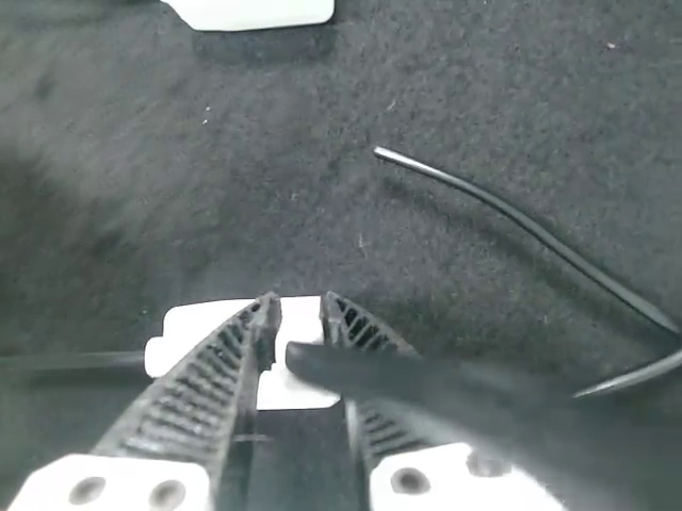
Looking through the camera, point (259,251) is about 0.154 m away.
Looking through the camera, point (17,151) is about 0.175 m away.
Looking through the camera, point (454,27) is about 0.147 m away.
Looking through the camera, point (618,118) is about 0.136 m away.
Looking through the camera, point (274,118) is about 0.156 m away.
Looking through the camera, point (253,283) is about 0.153 m away.
